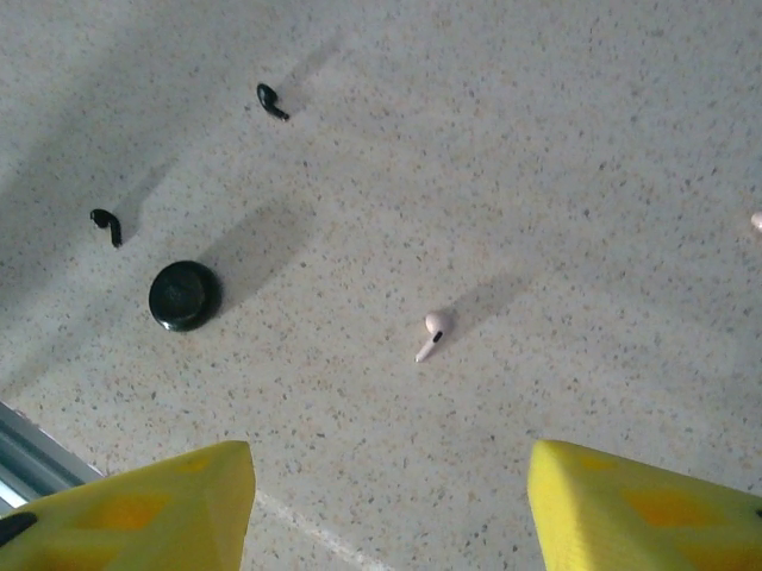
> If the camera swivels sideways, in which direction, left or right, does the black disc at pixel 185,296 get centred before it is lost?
left
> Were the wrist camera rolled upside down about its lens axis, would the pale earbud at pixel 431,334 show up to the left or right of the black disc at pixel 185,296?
left
